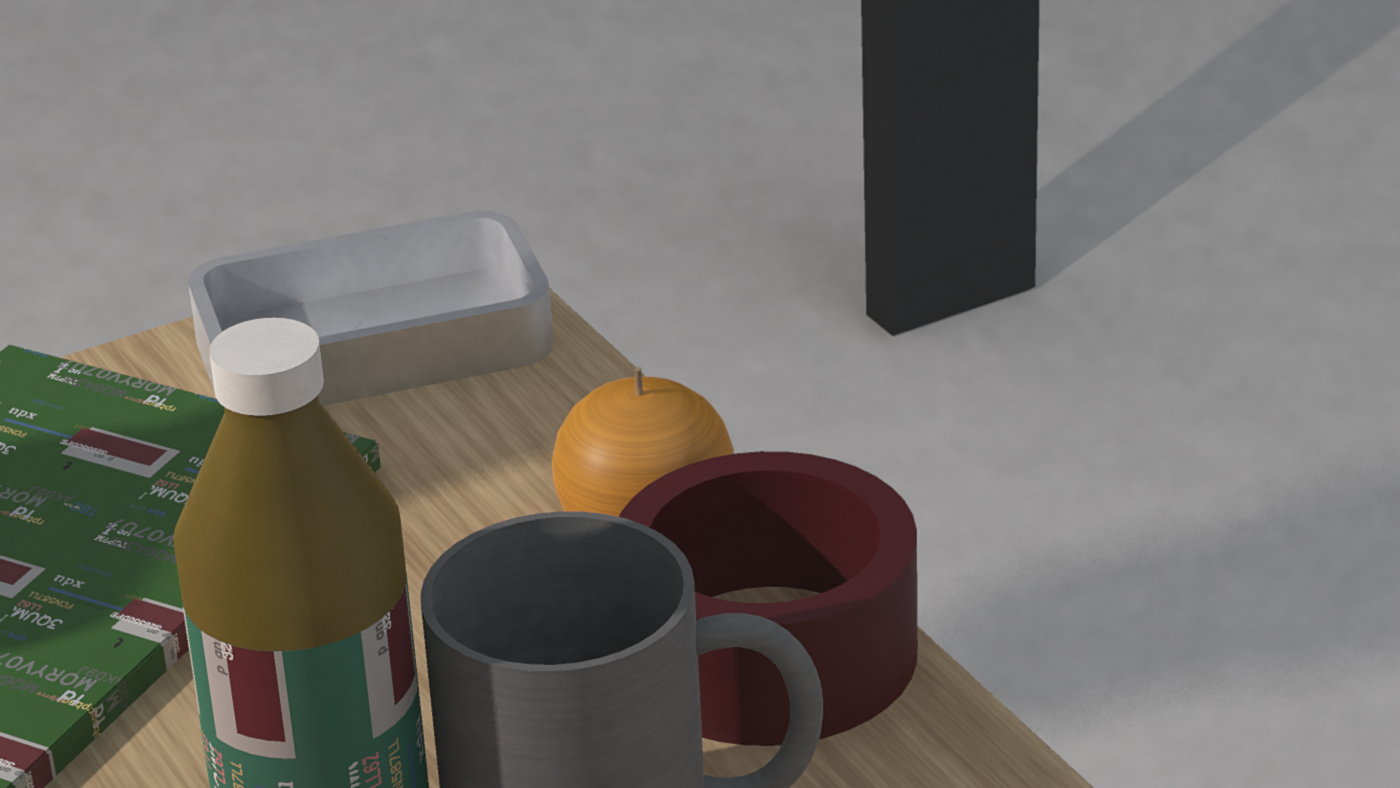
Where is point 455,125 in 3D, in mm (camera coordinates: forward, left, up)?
(3188, 229, 251)

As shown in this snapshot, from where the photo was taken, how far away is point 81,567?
1.18 metres

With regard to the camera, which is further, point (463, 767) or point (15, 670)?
point (15, 670)

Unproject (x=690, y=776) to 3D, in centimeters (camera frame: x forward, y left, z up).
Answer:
(101.2, 0.3, -11.4)

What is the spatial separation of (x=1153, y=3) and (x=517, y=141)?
2.168ft

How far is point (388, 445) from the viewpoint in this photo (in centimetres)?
125.4

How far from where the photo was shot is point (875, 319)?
2.85 meters

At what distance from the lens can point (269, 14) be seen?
3406 mm

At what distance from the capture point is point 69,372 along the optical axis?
50.57 inches

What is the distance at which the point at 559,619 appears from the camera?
104.7 cm

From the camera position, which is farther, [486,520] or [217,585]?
[486,520]

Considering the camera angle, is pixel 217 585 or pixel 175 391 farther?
pixel 175 391

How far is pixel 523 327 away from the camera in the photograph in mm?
1288

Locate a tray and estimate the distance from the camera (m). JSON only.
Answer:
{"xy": [391, 302], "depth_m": 1.335}

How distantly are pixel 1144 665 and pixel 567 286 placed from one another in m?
0.71

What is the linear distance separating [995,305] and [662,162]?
15.53 inches

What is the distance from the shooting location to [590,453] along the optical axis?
1.16m

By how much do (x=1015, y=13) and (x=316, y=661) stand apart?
1863mm
